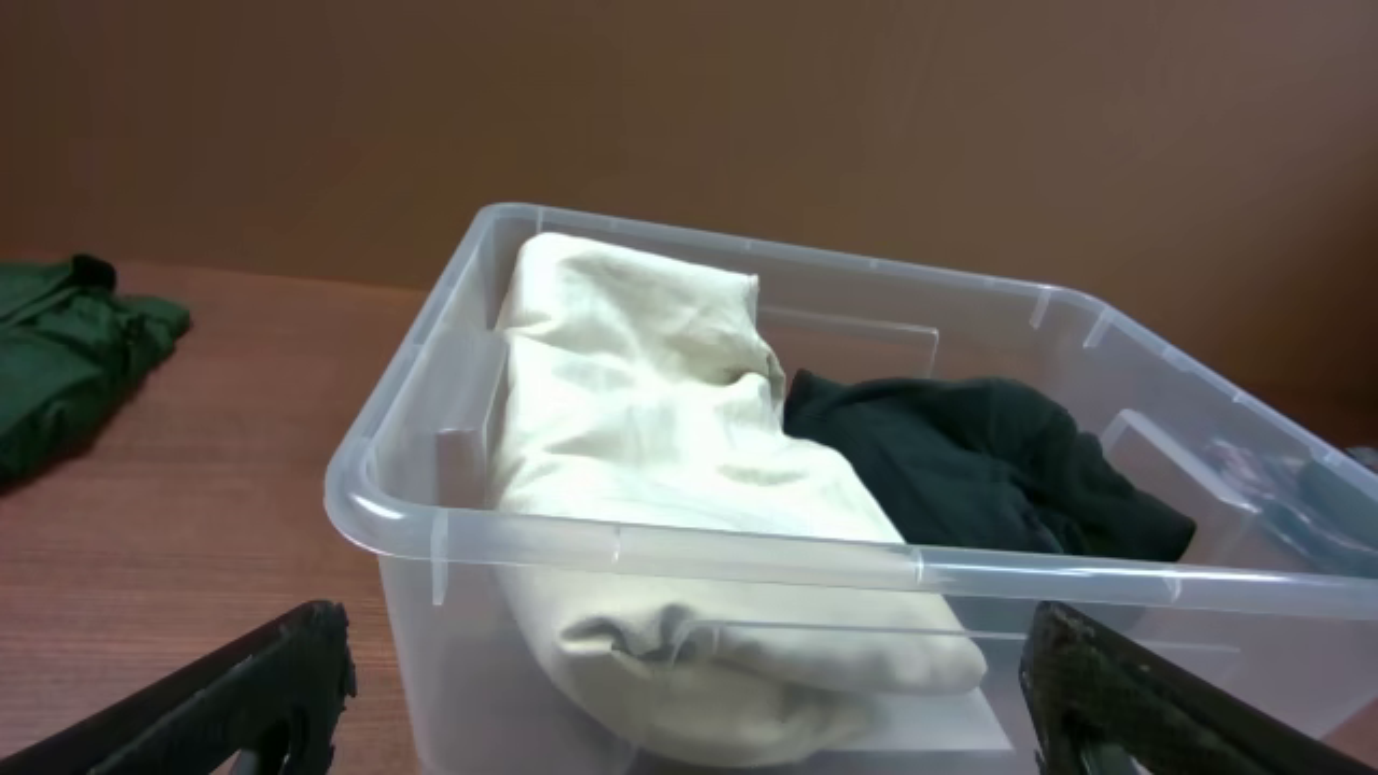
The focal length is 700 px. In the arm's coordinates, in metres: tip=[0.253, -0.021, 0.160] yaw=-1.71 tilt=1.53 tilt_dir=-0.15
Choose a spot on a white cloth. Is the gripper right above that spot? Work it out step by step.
White cloth: at (642, 442)
Spot straight below the gripper: below the image
Offset right in the image ≈ -0.004 m
Offset up in the image ≈ 0.191 m
Image right, in the arm's axes = (cos(yaw), sin(yaw)) = (cos(-1.71), sin(-1.71)) = (-0.139, -0.990)
Image up, in the arm's axes = (-sin(yaw), cos(yaw)) = (0.990, -0.139)
Move = offset right * image right + offset up * image up = -0.004 * (-0.139, -0.990) + 0.191 * (0.990, -0.139) = (0.190, -0.023) m
New position = tip + move = (0.253, -0.021) + (0.190, -0.023) = (0.443, -0.044) m
Distance to move = sqrt(0.190^2 + (-0.023)^2) = 0.191 m
Lined up (within 0.02 m)? 0.191 >= 0.02, so no
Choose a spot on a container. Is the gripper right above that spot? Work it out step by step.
Container: at (1288, 644)
Spot straight below the gripper: below the image
Offset right in the image ≈ 0.222 m
Offset up in the image ≈ 0.099 m
Image right, in the arm's axes = (cos(yaw), sin(yaw)) = (cos(-1.71), sin(-1.71)) = (-0.139, -0.990)
Image up, in the arm's axes = (-sin(yaw), cos(yaw)) = (0.990, -0.139)
Move = offset right * image right + offset up * image up = 0.222 * (-0.139, -0.990) + 0.099 * (0.990, -0.139) = (0.067, -0.234) m
New position = tip + move = (0.253, -0.021) + (0.067, -0.234) = (0.320, -0.255) m
Distance to move = sqrt(0.067^2 + (-0.234)^2) = 0.243 m
Lined up (within 0.02 m)? 0.243 >= 0.02, so no
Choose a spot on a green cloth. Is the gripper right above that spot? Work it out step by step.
Green cloth: at (89, 341)
Spot straight below the gripper: below the image
Offset right in the image ≈ -0.306 m
Offset up in the image ≈ 0.273 m
Image right, in the arm's axes = (cos(yaw), sin(yaw)) = (cos(-1.71), sin(-1.71)) = (-0.139, -0.990)
Image up, in the arm's axes = (-sin(yaw), cos(yaw)) = (0.990, -0.139)
Move = offset right * image right + offset up * image up = -0.306 * (-0.139, -0.990) + 0.273 * (0.990, -0.139) = (0.313, 0.265) m
New position = tip + move = (0.253, -0.021) + (0.313, 0.265) = (0.566, 0.244) m
Distance to move = sqrt(0.313^2 + 0.265^2) = 0.410 m
Lined up (within 0.02 m)? 0.410 >= 0.02, so no
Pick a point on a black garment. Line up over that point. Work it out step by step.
Black garment: at (982, 472)
Spot straight below the gripper: below the image
Offset right in the image ≈ 0.176 m
Offset up in the image ≈ 0.233 m
Image right, in the arm's axes = (cos(yaw), sin(yaw)) = (cos(-1.71), sin(-1.71)) = (-0.139, -0.990)
Image up, in the arm's axes = (-sin(yaw), cos(yaw)) = (0.990, -0.139)
Move = offset right * image right + offset up * image up = 0.176 * (-0.139, -0.990) + 0.233 * (0.990, -0.139) = (0.206, -0.207) m
New position = tip + move = (0.253, -0.021) + (0.206, -0.207) = (0.459, -0.228) m
Distance to move = sqrt(0.206^2 + (-0.207)^2) = 0.292 m
Already lined up (within 0.02 m)? 0.292 >= 0.02, so no
